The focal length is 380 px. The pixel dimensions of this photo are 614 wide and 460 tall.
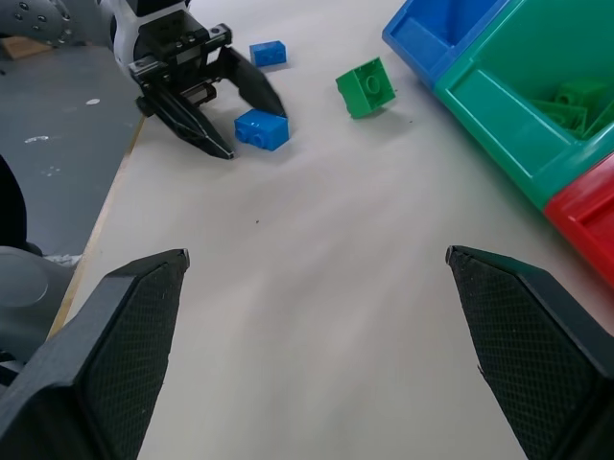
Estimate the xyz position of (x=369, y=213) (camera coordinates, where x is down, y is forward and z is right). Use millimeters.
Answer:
(-8, 204, 36)

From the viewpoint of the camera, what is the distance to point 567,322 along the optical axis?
0.207ft

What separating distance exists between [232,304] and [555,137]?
0.535ft

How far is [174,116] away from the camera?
0.803ft

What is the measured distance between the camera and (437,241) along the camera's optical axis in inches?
7.25

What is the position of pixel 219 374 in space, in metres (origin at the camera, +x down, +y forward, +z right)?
(0.056, 0.145, -0.032)

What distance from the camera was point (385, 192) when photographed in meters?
0.216

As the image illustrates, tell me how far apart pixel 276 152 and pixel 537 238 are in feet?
0.526

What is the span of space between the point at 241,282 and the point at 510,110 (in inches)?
6.36

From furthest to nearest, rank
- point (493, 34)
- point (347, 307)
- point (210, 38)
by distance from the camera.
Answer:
point (210, 38), point (493, 34), point (347, 307)

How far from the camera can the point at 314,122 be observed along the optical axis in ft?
0.927

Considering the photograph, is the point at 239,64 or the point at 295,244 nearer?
the point at 295,244

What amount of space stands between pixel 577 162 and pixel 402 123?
0.433 ft

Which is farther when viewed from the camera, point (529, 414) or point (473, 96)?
point (473, 96)

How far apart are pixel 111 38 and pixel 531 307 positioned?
31.3 cm

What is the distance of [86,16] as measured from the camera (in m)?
0.272

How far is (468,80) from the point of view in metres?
0.225

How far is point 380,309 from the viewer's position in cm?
16.0

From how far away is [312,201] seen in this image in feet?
0.708

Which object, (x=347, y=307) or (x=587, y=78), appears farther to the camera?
(x=587, y=78)

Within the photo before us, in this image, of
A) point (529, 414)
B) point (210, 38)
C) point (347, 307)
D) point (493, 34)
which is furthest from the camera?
point (210, 38)

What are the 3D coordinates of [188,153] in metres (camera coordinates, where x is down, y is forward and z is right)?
(-0.051, 0.258, -0.077)
